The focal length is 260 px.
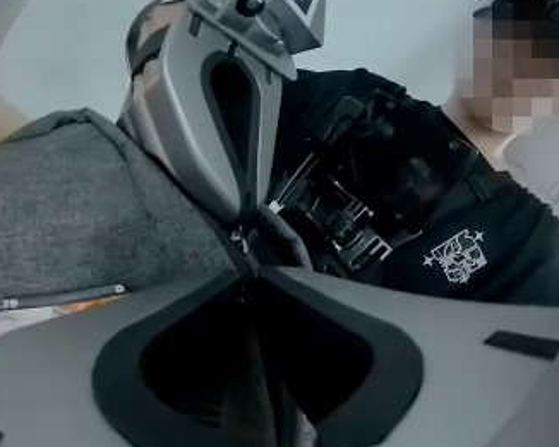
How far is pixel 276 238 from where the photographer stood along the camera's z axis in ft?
0.484

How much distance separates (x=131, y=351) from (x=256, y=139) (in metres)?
0.110

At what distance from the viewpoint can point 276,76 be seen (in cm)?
15.4

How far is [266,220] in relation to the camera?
0.469 feet

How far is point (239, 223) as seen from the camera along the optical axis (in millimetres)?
129

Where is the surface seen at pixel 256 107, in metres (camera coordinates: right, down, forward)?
(-0.013, -0.065, 0.135)

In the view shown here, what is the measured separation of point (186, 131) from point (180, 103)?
0.040ft

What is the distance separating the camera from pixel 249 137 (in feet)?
0.430

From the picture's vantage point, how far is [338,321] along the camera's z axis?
0.252 feet

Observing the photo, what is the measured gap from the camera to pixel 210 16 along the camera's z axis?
100mm

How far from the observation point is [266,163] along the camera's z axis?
139 millimetres

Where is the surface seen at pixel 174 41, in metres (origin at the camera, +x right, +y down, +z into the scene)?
(-0.047, -0.079, 0.089)

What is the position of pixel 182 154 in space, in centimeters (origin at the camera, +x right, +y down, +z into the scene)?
(-4.2, -2.8, 10.4)

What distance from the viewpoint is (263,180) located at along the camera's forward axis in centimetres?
13.6
